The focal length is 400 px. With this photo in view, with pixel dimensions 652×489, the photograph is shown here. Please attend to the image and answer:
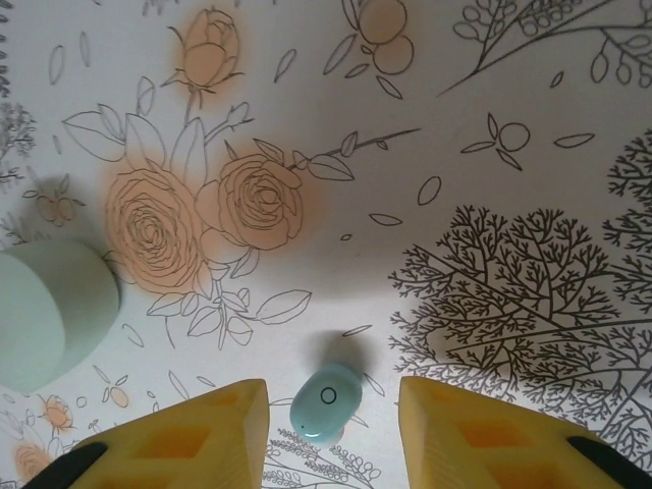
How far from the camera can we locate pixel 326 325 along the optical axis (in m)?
0.111

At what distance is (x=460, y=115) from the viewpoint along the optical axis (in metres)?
0.083

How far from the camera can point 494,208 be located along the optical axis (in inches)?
3.38

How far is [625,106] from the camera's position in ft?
0.238

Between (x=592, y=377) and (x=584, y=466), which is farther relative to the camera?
(x=592, y=377)

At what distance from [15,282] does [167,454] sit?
0.288ft

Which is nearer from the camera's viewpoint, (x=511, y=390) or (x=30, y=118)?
(x=511, y=390)

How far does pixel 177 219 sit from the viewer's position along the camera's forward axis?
11.9 cm

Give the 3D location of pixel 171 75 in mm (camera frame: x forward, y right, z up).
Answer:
(106, -42, 45)

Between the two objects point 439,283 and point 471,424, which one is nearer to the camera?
point 471,424

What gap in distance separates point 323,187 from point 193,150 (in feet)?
0.131

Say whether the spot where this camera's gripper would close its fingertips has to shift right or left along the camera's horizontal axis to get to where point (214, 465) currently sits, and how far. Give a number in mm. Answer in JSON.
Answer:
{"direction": "left", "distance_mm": 18}

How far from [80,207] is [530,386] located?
5.73 inches

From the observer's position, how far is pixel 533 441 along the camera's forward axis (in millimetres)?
62

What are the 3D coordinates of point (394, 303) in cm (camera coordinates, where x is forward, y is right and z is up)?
(10.1, 1.7, -1.5)

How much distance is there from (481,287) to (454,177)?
2.6cm

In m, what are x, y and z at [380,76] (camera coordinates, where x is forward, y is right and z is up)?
(0.087, 0.011, 0.037)

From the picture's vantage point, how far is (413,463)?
0.082m

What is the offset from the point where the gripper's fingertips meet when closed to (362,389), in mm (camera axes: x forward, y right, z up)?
(17, 8, -5)

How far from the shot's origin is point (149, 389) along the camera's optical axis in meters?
0.149

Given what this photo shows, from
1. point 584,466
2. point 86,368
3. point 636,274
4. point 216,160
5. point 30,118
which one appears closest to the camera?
point 584,466

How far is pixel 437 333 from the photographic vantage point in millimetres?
99

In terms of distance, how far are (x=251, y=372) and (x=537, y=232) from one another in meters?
0.092

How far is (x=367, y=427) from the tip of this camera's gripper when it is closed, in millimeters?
31

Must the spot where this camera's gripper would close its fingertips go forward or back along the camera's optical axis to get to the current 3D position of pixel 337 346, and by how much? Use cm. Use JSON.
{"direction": "forward", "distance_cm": 1.8}

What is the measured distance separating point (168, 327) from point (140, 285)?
0.056 ft

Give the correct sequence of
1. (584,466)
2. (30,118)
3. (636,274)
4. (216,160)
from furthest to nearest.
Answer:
(30,118) → (216,160) → (636,274) → (584,466)
